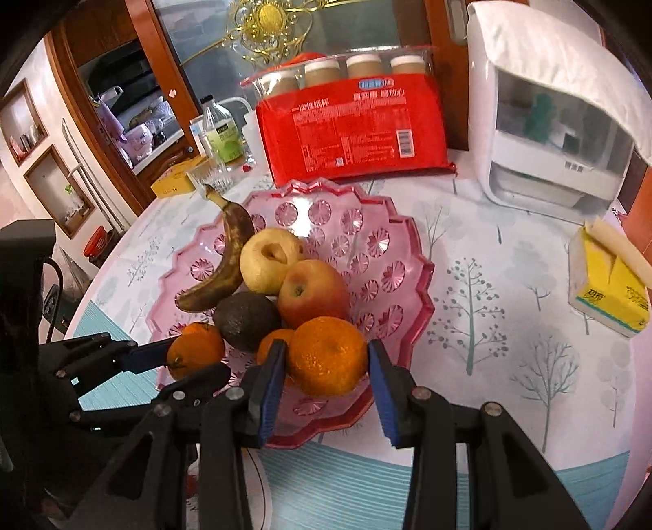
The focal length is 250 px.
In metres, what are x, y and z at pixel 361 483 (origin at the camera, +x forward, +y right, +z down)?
(0.153, 0.028, 0.166)

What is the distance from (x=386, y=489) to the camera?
14.5 cm

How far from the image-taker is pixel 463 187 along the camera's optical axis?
0.320m

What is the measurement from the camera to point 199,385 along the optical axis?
0.122m

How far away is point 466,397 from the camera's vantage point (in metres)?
0.173

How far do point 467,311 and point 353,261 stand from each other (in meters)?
0.129

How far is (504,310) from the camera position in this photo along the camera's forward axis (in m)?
0.206

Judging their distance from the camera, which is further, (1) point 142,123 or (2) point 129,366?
(1) point 142,123

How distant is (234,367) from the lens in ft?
0.760

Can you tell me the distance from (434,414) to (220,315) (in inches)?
7.89

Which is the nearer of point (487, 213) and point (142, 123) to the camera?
point (487, 213)

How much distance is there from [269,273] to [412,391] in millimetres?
180

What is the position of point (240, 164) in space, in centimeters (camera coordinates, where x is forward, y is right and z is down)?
(52.7, -20.7, -27.7)

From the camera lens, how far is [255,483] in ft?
0.540

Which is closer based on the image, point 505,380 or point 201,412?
point 201,412

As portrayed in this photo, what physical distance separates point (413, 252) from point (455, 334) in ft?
0.294

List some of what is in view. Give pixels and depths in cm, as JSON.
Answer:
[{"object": "tangerine", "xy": [328, 354], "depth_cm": 10.7}]

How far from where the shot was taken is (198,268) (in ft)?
0.887
